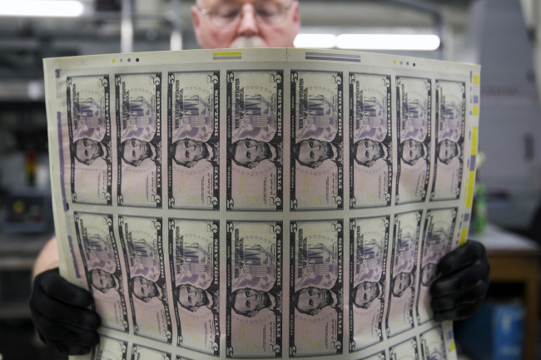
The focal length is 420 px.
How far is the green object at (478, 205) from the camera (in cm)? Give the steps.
Edges: (483, 184), (477, 234)
Real span ≈ 26.7 cm
Apparent span = sqrt((483 - 477)^2 + (234 - 184)^2) = 50 px
Distance = focal length * real span / apparent span = 420 * 26.7 / 50 = 224.3 cm
